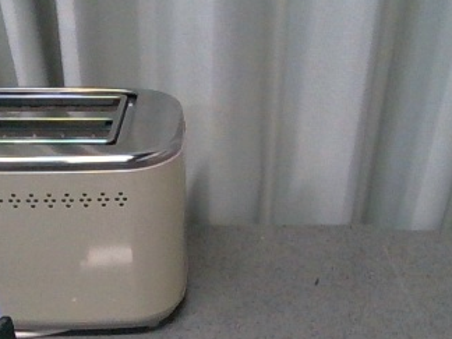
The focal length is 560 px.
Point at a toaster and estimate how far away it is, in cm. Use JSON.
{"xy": [34, 207], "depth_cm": 42.3}
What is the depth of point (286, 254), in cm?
61.6
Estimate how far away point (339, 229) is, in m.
0.66
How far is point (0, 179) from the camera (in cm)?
41.1
